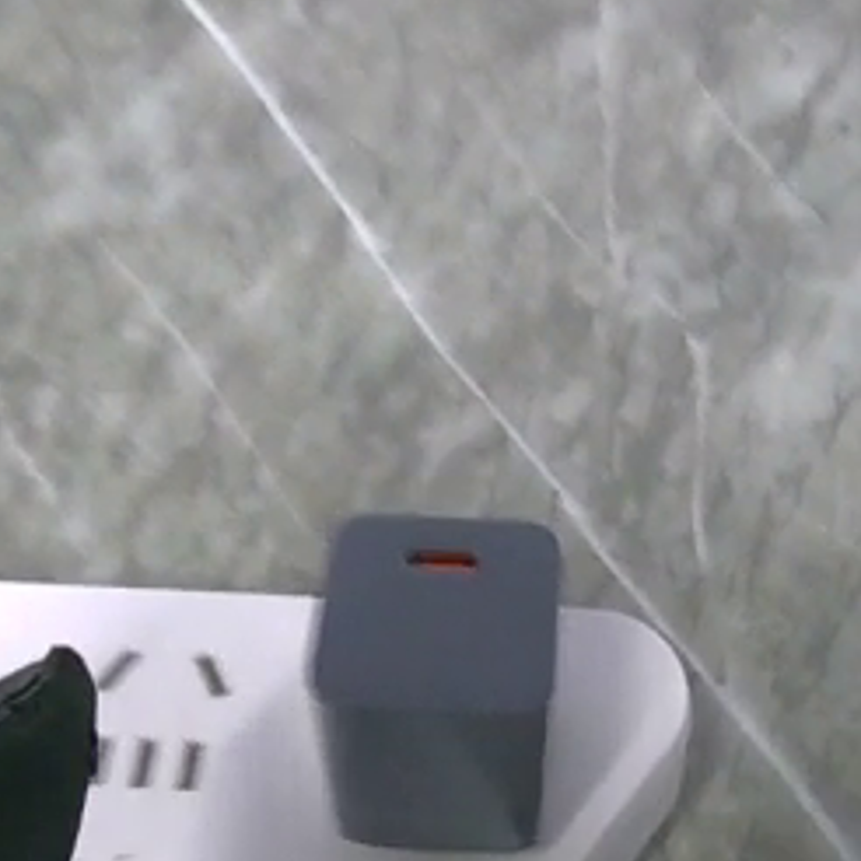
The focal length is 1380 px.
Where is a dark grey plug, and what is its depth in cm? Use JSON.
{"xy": [442, 610], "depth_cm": 15.7}
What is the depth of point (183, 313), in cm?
25.5
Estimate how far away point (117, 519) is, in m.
0.24
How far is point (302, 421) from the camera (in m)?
0.25
